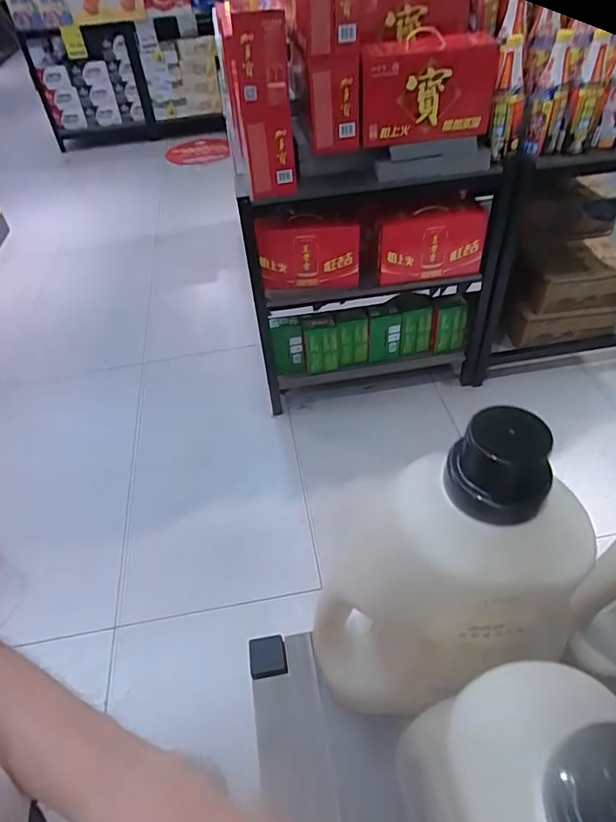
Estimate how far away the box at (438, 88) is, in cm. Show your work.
Endpoints: (360, 88), (495, 88)
Actual size ≈ 32.4 cm
Size in the image = 495 − 360 = 135 px
Focal length ≈ 510 px
Distance from the camera = focal length × actual size / size in the image = 510 × 32.4 / 135 = 122.4 cm
